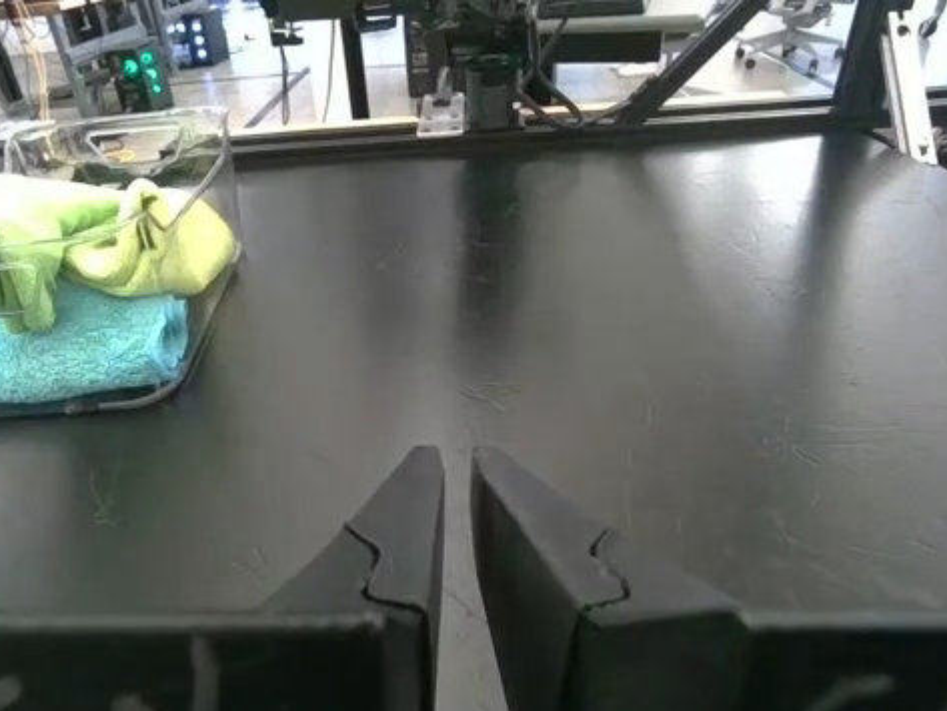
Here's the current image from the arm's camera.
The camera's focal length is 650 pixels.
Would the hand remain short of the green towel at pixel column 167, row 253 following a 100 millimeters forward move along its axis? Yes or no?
Yes.
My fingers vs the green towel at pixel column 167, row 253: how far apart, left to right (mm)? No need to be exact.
left 151
